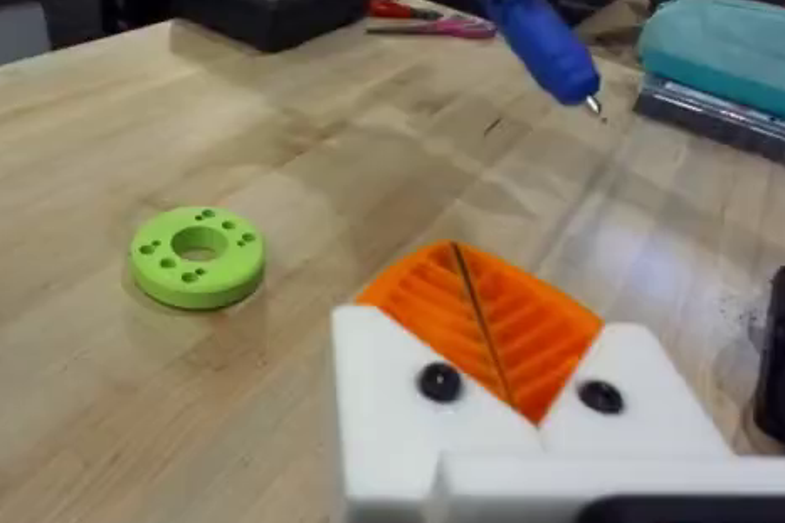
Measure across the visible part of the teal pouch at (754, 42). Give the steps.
Physical span ≈ 11.2 cm
Edge pixels: (736, 102), (766, 5)
Span in pixels = √((766 - 736)² + (102 - 5)²) = 102 px
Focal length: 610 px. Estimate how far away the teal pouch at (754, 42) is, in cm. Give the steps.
Depth = focal length · physical span / span in pixels = 610 · 11.2 / 102 = 67.0 cm
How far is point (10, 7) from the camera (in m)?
1.461
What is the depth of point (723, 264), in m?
0.503
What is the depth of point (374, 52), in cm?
77.9
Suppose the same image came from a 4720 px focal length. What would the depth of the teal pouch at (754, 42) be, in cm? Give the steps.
Depth = focal length · physical span / span in pixels = 4720 · 11.2 / 102 = 518.3 cm
